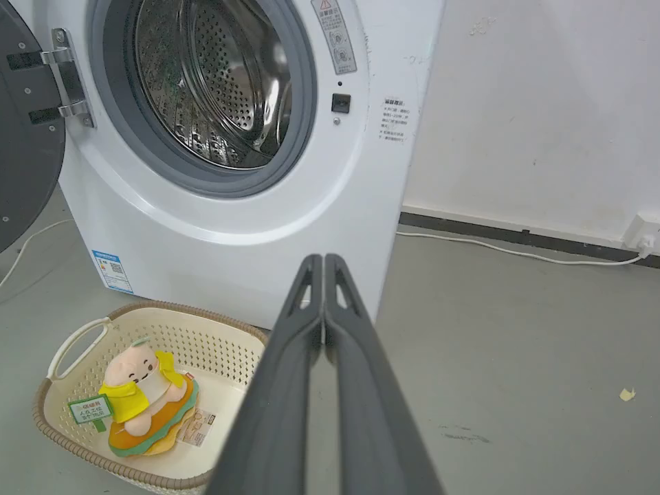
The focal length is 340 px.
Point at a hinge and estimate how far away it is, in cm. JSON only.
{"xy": [58, 57], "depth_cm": 46.0}
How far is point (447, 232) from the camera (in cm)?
103.5
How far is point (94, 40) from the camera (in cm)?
44.9
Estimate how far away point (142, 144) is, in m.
0.528
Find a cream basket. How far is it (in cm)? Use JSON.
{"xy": [214, 344], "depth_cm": 58.2}
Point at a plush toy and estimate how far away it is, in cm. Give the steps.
Pixel: (150, 392)
Edges: (104, 379), (180, 426)
Apparent span = sqrt((180 - 104)^2 + (426 - 379)^2) = 89 px
Real span ≈ 13.3 cm
Depth = focal length * real span / apparent span = 340 * 13.3 / 89 = 50.8 cm
